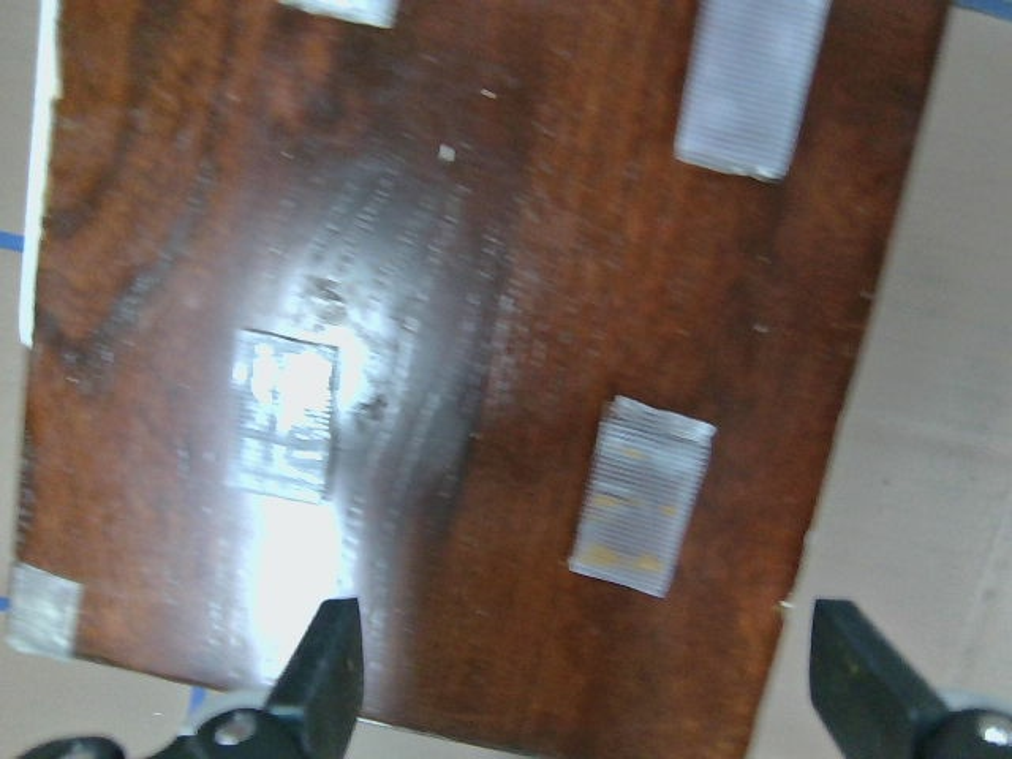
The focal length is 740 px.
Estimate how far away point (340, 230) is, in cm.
22.4
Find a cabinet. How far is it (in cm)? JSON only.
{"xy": [460, 317], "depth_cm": 22.8}
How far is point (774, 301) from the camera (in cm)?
22.7
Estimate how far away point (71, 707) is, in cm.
46.2
